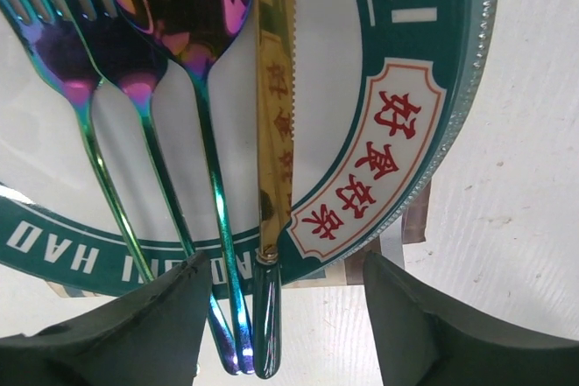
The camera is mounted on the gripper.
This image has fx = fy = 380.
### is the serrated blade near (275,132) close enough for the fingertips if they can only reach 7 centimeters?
yes

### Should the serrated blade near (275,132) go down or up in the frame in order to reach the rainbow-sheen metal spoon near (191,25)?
up

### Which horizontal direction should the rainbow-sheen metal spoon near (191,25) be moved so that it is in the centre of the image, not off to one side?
right

